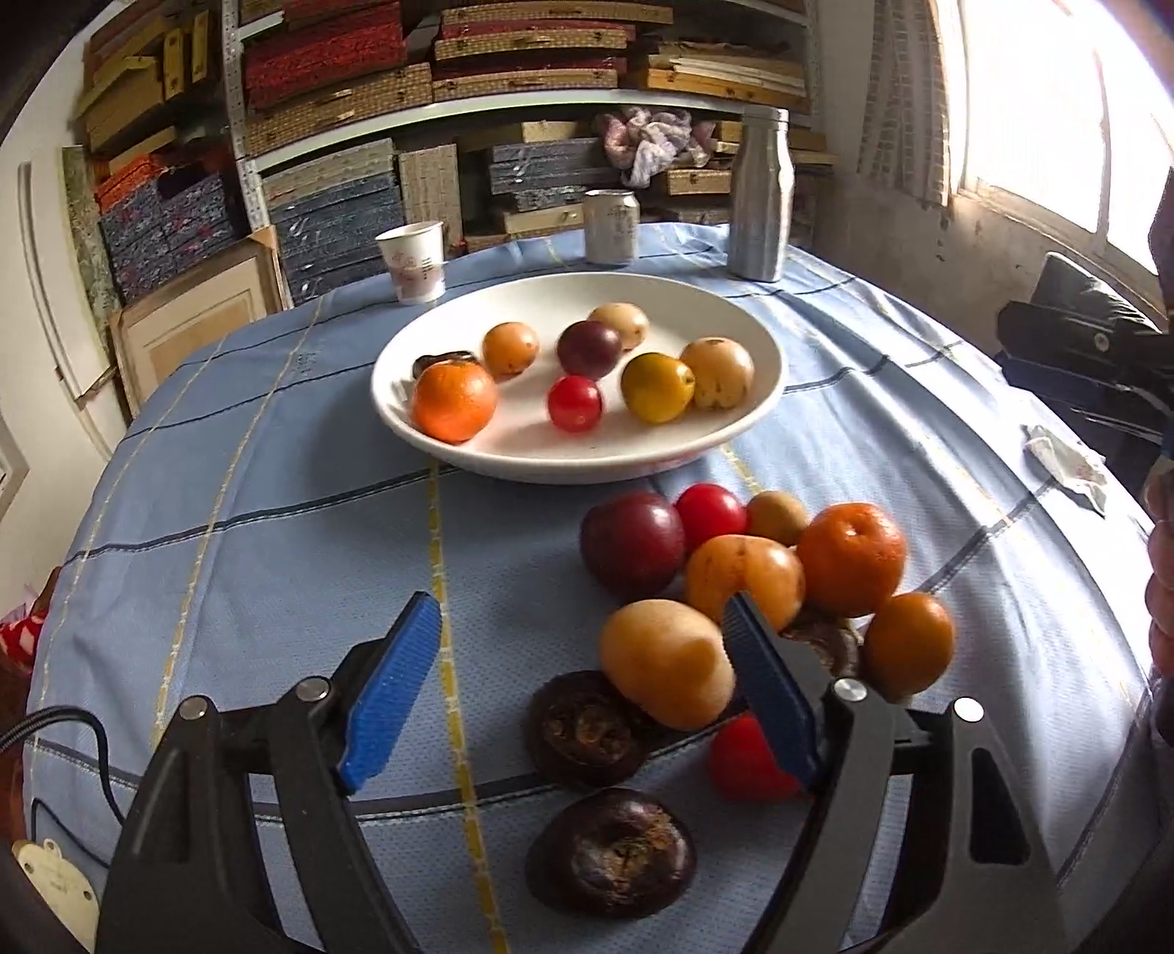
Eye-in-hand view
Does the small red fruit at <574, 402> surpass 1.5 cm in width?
yep

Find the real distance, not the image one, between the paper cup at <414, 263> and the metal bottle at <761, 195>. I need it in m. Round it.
0.38 m

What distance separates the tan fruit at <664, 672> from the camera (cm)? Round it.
12 cm

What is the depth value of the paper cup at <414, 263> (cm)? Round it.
41 cm

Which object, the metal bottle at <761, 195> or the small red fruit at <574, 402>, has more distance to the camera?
the metal bottle

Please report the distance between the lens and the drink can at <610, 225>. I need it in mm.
451 mm

